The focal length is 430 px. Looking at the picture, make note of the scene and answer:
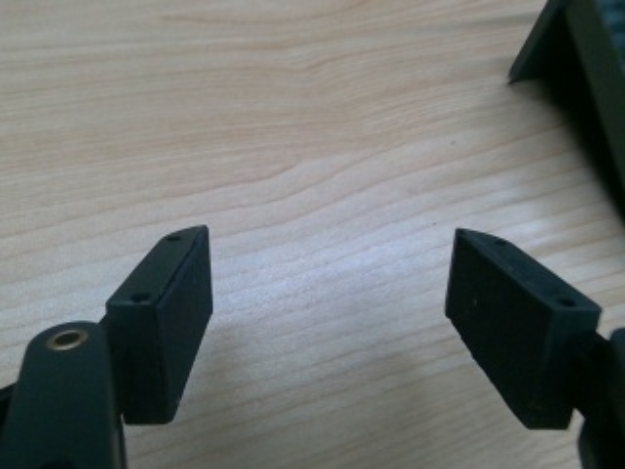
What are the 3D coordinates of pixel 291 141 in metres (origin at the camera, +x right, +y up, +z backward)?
(-0.008, 0.034, -0.155)

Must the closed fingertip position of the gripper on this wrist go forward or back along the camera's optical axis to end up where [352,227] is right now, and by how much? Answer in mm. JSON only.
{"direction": "forward", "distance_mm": 25}

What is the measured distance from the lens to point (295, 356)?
11.7 cm

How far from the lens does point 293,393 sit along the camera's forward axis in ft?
0.368

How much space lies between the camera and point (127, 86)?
0.161 meters

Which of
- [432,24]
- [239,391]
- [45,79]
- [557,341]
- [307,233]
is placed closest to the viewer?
[557,341]

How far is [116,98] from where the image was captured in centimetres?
15.7

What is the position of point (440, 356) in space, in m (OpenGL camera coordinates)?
(0.036, -0.034, -0.121)

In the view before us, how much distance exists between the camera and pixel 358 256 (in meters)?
0.134

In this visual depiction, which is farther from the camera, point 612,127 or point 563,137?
point 563,137

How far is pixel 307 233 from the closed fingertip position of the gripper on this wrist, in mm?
24

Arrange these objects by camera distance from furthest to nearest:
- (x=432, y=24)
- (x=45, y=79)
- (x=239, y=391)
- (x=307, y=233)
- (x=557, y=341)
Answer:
(x=432, y=24), (x=45, y=79), (x=307, y=233), (x=239, y=391), (x=557, y=341)

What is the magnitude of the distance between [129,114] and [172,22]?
0.057 m

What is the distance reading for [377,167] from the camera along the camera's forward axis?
152 mm

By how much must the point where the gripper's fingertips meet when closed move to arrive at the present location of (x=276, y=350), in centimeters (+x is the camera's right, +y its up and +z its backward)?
(-1.3, -2.5, -0.4)

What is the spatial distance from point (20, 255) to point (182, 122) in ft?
0.230

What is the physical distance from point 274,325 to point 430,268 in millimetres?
52

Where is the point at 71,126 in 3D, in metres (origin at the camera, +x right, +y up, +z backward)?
(-0.088, 0.039, -0.149)

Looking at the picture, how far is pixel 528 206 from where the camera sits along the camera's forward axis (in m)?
0.150

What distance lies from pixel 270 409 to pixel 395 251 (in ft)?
0.200

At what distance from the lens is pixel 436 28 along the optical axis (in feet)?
0.642

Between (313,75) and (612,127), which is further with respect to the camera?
(313,75)

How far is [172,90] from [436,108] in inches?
4.08

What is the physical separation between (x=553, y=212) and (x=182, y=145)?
131mm

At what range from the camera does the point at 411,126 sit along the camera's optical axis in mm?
164

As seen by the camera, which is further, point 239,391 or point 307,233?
point 307,233

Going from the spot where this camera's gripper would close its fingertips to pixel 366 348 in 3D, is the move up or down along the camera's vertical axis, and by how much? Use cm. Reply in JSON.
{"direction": "down", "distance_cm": 2.5}
